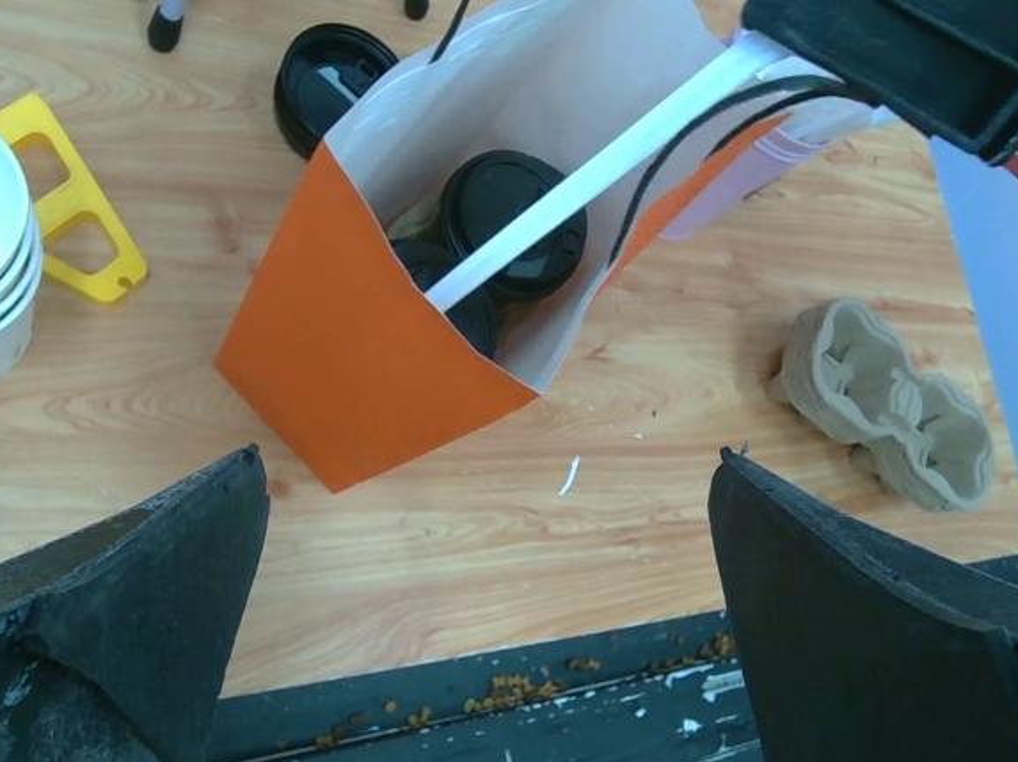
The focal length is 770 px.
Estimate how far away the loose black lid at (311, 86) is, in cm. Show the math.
Real span ~ 9.0 cm
Opposite edges: (277, 124), (364, 30)
Span in the image = sqrt((364 - 277)**2 + (124 - 30)**2) = 128 px
Distance from the camera = focal length * real span / span in the image = 770 * 9.0 / 128 = 54.1 cm
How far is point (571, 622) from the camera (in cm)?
53.2
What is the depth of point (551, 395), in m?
0.572
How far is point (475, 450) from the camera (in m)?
0.533
